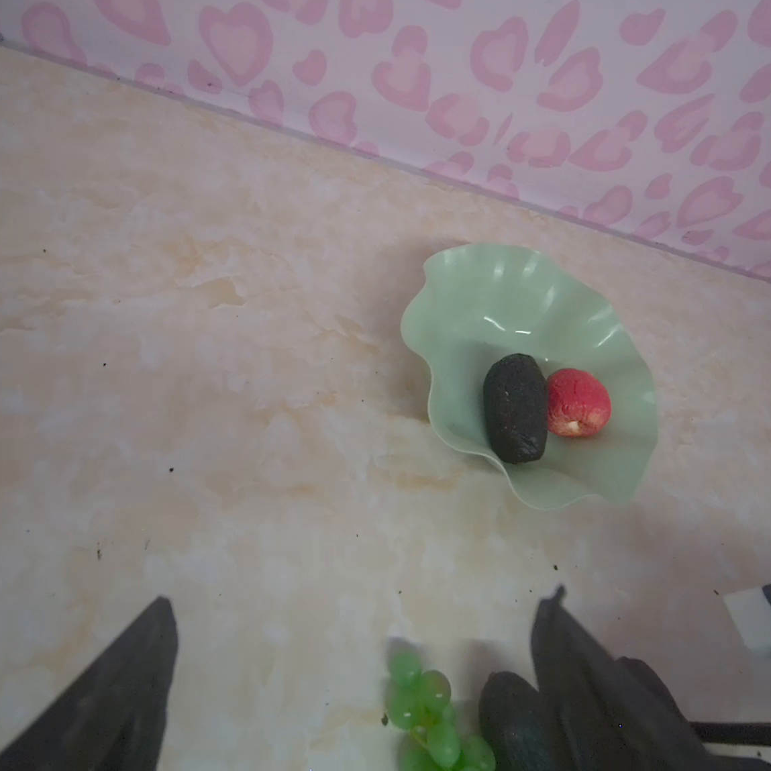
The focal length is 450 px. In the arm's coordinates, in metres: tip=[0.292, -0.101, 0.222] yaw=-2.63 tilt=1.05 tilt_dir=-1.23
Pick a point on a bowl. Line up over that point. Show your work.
Bowl: pixel (498, 302)
Where the gripper would land: (241, 655)
Error right in the picture ≈ 0.204 m
Error up in the picture ≈ 0.269 m
Picture right, in the arm's axes = (cos(yaw), sin(yaw)) = (cos(-2.63), sin(-2.63)) = (-0.872, -0.490)
Picture up, in the arm's axes = (-sin(yaw), cos(yaw)) = (0.490, -0.872)
Move = error right × picture right + error up × picture up = 0.204 × (-0.872, -0.490) + 0.269 × (0.490, -0.872) = (-0.046, -0.335) m
Goal = tip + move = (0.292, -0.101) + (-0.046, -0.335) = (0.246, -0.436) m
Length of the move = √((-0.046)² + (-0.335)²) = 0.338 m
Lined up already (within 0.02 m)? 0.338 ≥ 0.02, so no
